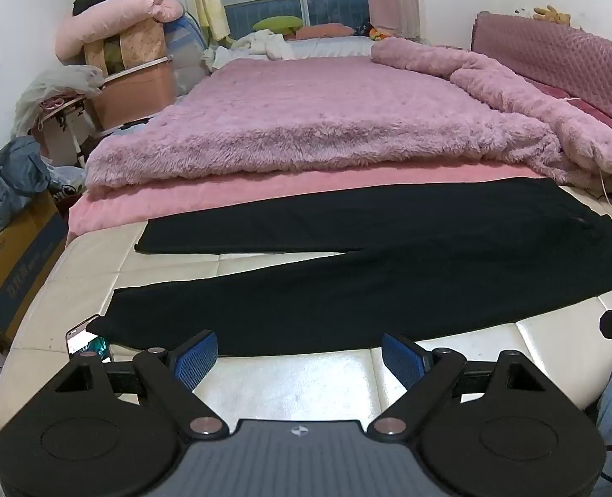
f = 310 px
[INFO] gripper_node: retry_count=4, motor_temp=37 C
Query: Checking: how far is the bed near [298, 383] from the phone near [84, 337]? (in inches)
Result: About 12.1 in.
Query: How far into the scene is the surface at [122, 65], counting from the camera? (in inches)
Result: About 54.8 in.
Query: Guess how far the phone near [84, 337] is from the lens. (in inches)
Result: About 13.6 in.
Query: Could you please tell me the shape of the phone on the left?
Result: Rectangular with rounded corners
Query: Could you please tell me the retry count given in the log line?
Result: 4
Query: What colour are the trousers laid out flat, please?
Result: Black
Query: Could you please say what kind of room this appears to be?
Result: A bedroom
